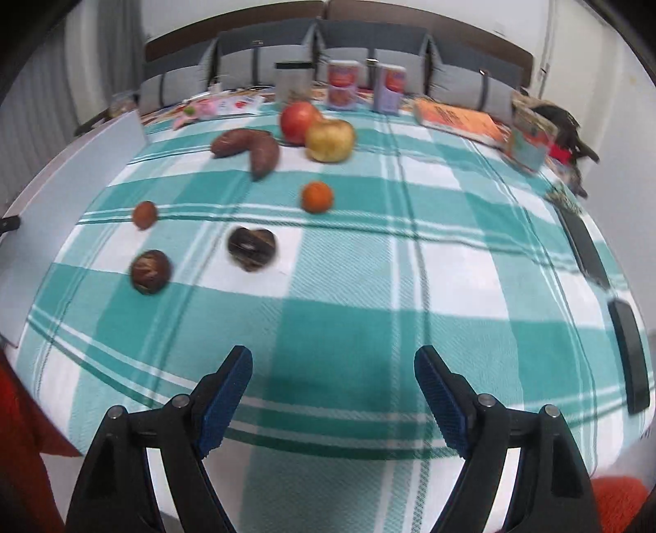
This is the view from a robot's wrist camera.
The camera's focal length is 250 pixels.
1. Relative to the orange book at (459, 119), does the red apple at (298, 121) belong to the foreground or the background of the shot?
The foreground
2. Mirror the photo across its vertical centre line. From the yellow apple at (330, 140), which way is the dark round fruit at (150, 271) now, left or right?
Right
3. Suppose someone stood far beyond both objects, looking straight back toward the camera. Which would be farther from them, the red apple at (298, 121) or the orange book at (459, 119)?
The red apple
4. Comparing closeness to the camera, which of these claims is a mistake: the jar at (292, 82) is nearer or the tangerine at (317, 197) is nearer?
The jar is nearer
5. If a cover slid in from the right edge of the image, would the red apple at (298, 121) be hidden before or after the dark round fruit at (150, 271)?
Before
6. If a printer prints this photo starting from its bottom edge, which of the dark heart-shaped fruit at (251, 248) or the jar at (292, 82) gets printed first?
The dark heart-shaped fruit
